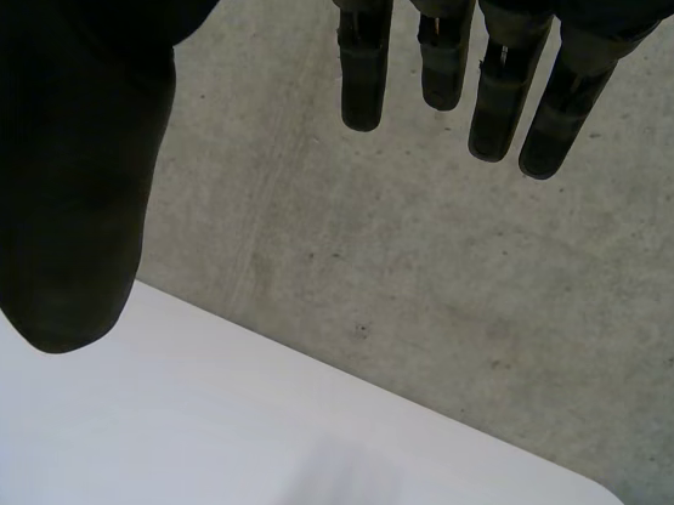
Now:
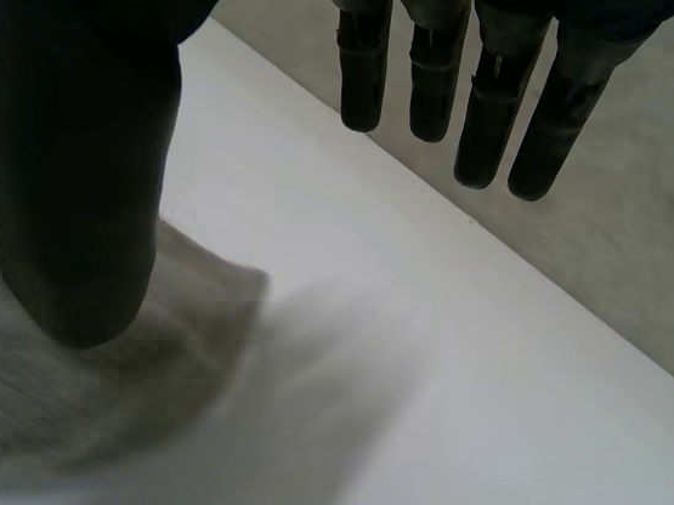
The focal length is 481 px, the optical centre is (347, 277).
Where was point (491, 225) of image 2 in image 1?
[327, 357]
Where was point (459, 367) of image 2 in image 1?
out of view
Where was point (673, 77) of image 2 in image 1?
[418, 221]
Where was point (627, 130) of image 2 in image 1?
[401, 264]
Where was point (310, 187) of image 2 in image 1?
[148, 409]
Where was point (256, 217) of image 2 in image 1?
[99, 476]
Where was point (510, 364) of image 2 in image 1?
out of view
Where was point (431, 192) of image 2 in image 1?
[269, 345]
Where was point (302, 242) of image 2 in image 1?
[146, 481]
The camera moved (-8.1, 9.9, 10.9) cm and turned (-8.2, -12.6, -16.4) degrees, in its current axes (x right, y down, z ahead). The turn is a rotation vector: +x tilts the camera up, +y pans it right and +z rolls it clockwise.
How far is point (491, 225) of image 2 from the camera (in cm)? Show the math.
Match in image 1: (327, 357)
Lens distortion: small
With the camera's turn undone = (327, 357) rotated by (8.2, 12.6, 16.4) degrees = (420, 295)
Shift in x = 420 - 491 = -71 px
Pixels from centre = 420 - 347 = 73 px
Depth = (focal length · move right - pixels from centre · move ahead) / shift = (481 · (-8.1) - 73 · 10.9) / (-71) = (-3896.1 - 795.7) / (-71) = -4691.8 / (-71) = 66.1 cm
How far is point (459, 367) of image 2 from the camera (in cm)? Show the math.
Match in image 1: out of view, so can't triangulate
Depth by eye ≈ 33.0 cm
